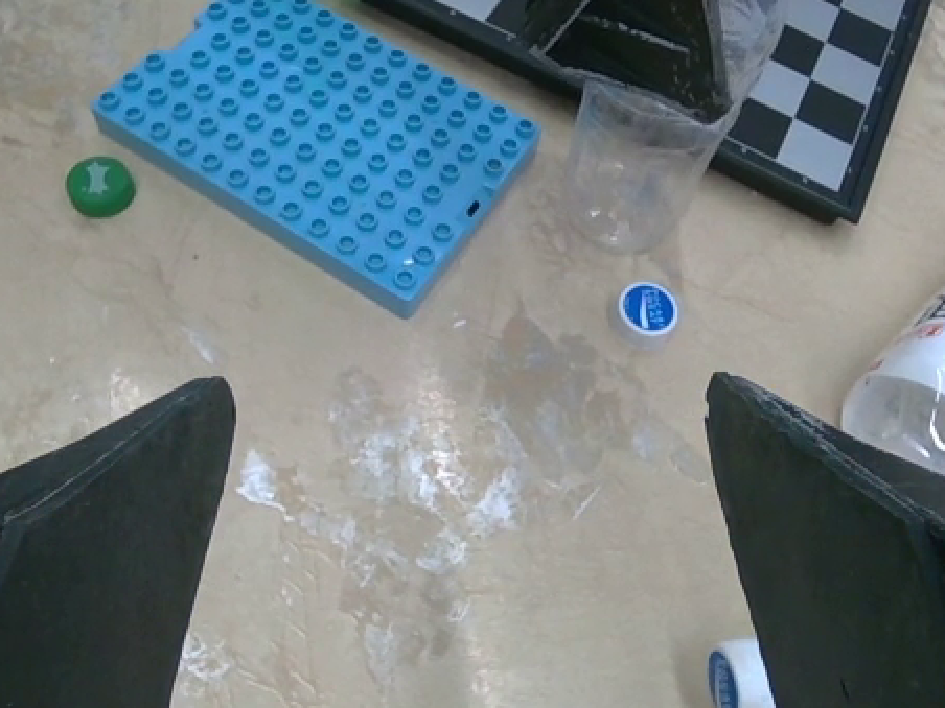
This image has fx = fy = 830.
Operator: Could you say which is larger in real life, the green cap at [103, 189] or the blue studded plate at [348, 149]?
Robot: the blue studded plate
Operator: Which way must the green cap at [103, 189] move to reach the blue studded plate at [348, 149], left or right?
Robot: right
